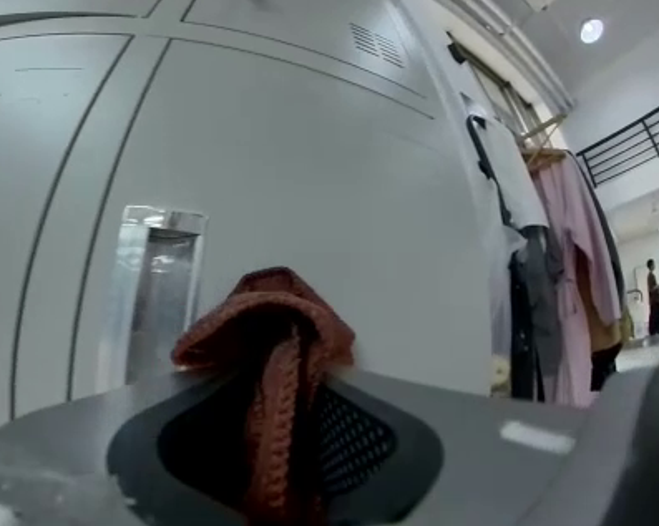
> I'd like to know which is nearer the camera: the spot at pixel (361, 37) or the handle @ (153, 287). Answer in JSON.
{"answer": "handle @ (153, 287)"}
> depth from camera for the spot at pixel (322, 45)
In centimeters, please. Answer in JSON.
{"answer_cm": 20}
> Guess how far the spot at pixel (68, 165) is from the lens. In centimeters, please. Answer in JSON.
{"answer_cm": 8}
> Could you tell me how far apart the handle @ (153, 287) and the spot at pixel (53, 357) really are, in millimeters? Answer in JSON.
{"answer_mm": 61}
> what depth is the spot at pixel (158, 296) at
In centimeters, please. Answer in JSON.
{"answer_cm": 10}
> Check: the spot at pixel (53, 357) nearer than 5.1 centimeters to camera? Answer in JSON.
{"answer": false}
